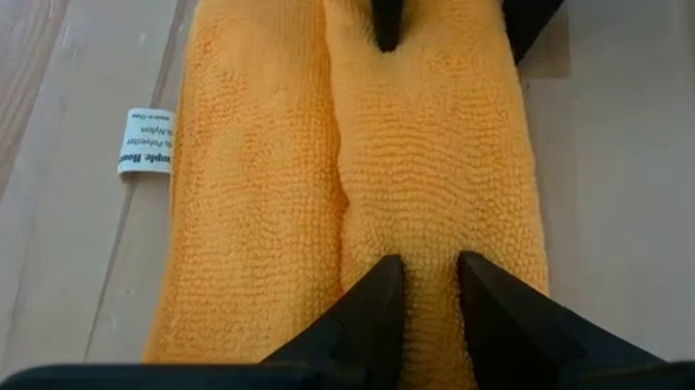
What is the depth value of the raised ridge at pixel x=422, y=152, in inches?
Answer: About 4.4 inches
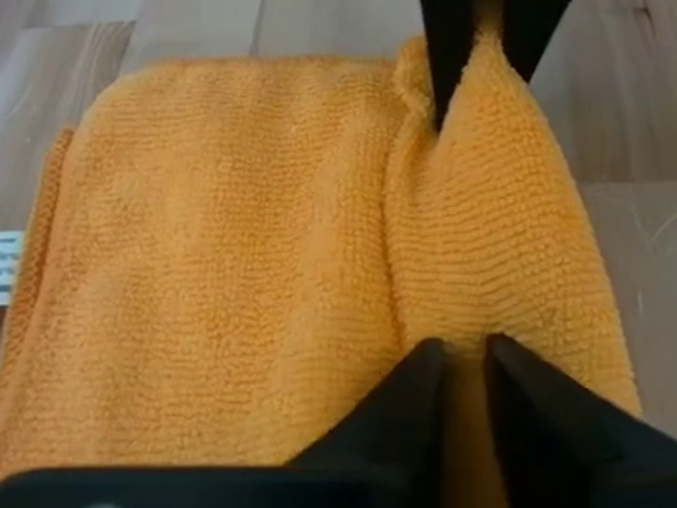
What is the depth value of the orange-yellow towel at pixel x=245, y=249, in inches?
Answer: About 4.9 inches
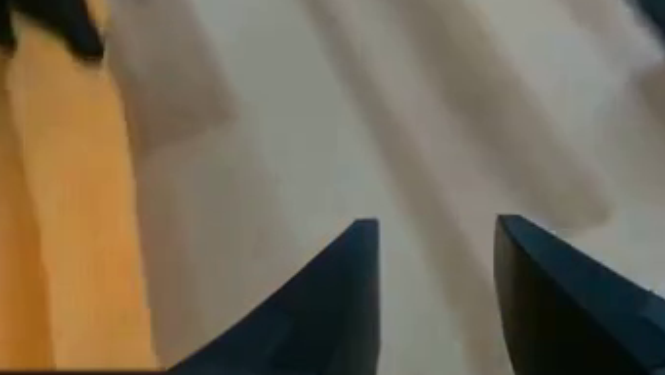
What is the depth value of the surface at x=562, y=217, in inches?
Answer: About 7.0 inches
